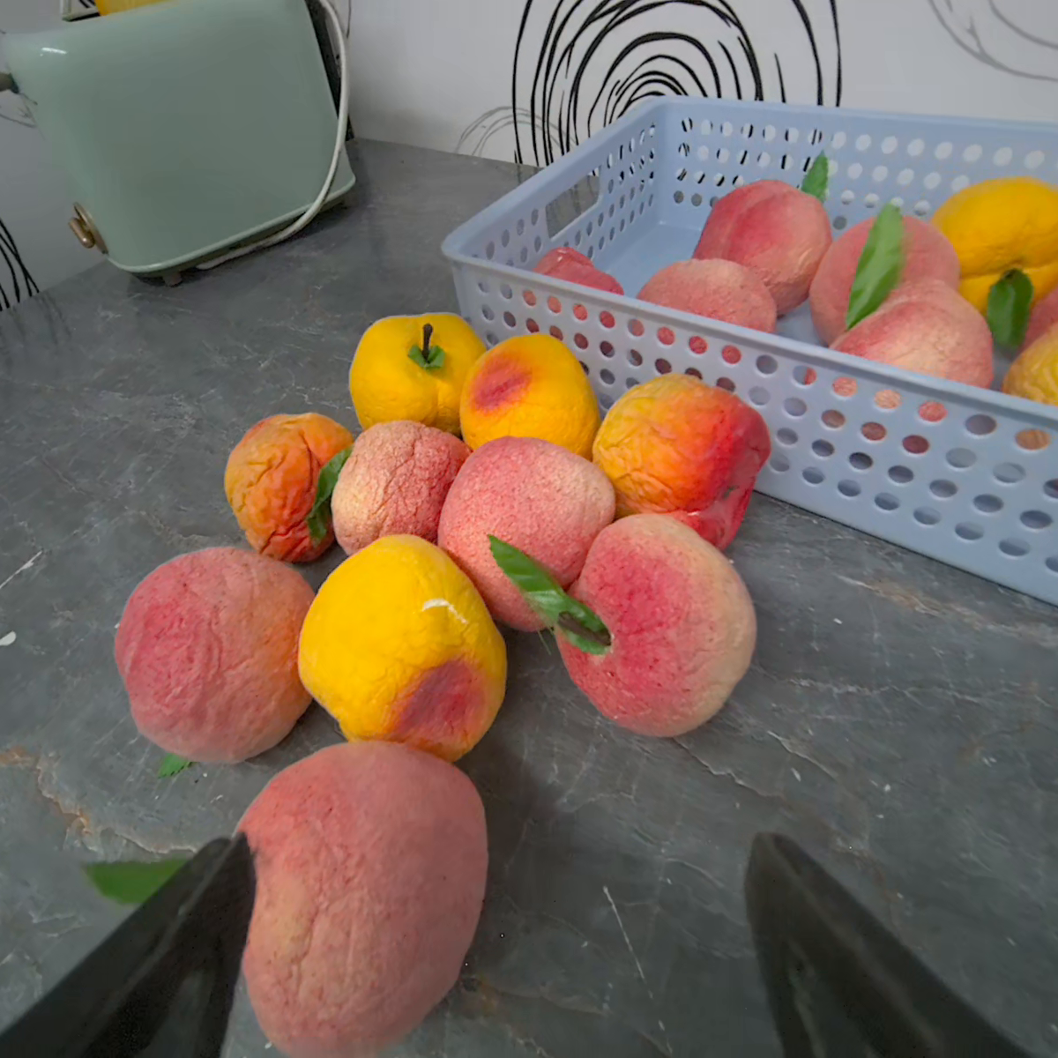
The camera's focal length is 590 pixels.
open gripper how much for the orange-red peach near (x=661, y=585)?
a: 5.8 cm
b: 2.9 cm
-> a
need distance the orange peach near (x=532, y=494) to the orange-red peach near (x=661, y=585)
a: 1.5 cm
b: 5.4 cm
c: 10.2 cm
d: 2.9 cm
-> b
How far back from the lens is the orange peach near (x=532, y=494)?
a: 161.3 cm
b: 41.1 cm
c: 81.4 cm
d: 20.7 cm
-> d
